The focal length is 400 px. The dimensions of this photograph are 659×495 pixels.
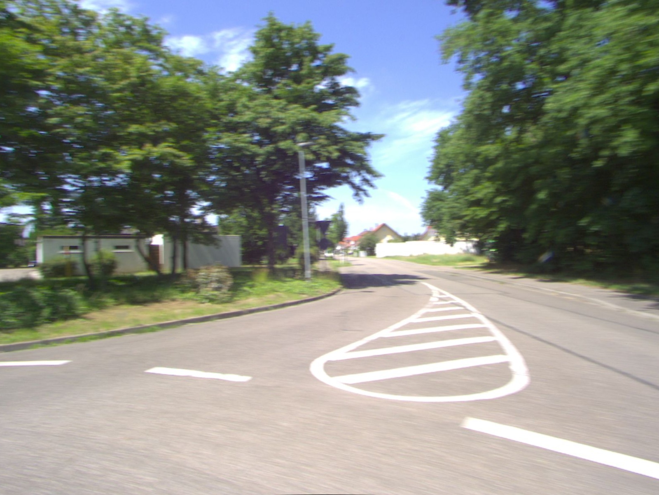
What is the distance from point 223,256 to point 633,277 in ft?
80.6

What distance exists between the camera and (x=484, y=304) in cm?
1109

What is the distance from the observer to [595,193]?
15.3 metres

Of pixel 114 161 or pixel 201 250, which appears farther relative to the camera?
pixel 201 250

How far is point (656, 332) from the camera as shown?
295 inches

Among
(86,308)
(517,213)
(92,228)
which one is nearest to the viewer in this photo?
(86,308)

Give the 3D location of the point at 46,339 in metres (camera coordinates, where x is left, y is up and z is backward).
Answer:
(5.01, -1.57, -7.06)

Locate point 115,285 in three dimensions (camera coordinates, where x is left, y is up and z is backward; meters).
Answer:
(7.91, -1.34, -14.81)

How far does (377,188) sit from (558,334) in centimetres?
1034

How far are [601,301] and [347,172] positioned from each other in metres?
9.23

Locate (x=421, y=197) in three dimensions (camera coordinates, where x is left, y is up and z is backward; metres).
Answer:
(-12.54, 6.50, -55.21)

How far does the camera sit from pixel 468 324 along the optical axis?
8174 mm

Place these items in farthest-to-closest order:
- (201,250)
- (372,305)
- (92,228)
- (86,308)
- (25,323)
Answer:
(201,250) > (92,228) > (372,305) > (86,308) > (25,323)

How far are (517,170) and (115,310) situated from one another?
1672 cm

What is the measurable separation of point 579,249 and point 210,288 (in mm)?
17062

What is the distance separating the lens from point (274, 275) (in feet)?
52.9

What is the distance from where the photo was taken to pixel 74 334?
24.2ft

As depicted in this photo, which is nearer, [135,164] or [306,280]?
[135,164]

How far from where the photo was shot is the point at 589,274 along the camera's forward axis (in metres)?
17.0

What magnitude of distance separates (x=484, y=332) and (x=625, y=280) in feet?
37.7

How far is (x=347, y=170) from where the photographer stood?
15.8 m

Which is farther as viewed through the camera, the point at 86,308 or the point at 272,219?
the point at 272,219

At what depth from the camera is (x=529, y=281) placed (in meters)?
17.5
